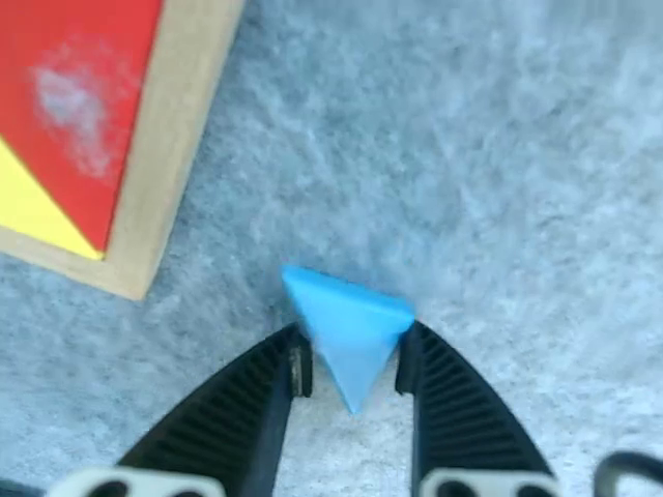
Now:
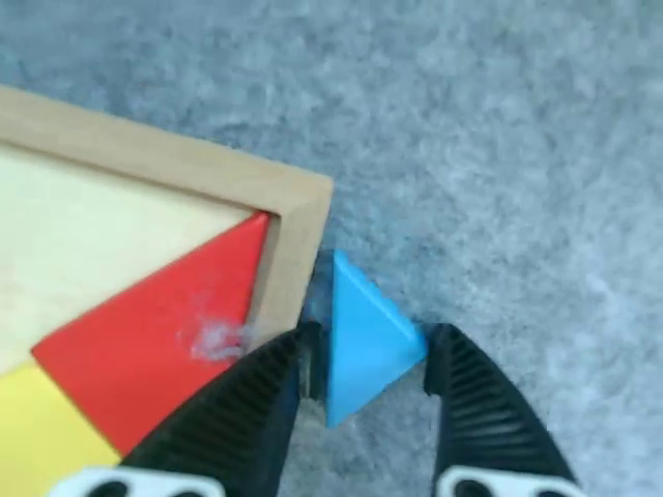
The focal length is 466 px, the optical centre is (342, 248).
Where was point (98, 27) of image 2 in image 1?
out of view
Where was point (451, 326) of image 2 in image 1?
on the gripper
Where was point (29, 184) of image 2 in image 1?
out of view
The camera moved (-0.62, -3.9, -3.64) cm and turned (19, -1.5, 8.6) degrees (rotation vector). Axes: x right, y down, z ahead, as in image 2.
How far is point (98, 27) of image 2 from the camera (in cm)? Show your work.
Same point in image 1: out of view, so can't triangulate
Depth ~ 9.8 cm
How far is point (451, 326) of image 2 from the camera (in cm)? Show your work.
Same point in image 1: it moves with the camera, so can't triangulate
Depth ~ 11.4 cm
